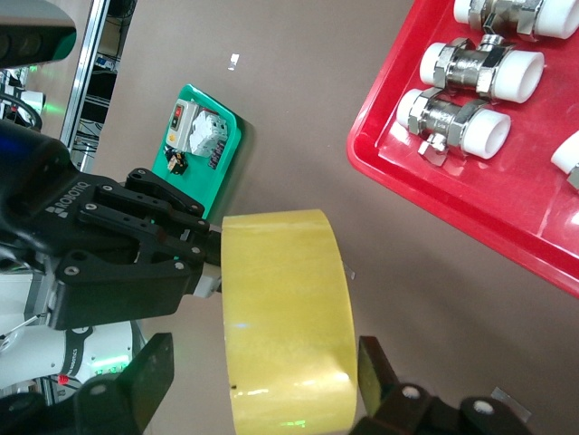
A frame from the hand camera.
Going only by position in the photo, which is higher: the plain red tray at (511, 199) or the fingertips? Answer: the plain red tray at (511, 199)
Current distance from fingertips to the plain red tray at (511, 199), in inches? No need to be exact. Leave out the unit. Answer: 11
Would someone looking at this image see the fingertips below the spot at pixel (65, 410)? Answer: no
